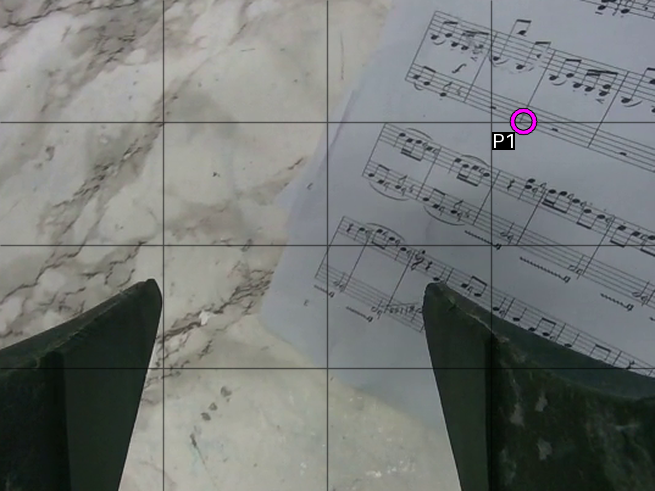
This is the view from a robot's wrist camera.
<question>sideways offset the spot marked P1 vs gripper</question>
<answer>Right: 8.4 cm.</answer>
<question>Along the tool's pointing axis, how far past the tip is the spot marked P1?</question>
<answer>About 6.0 cm.</answer>
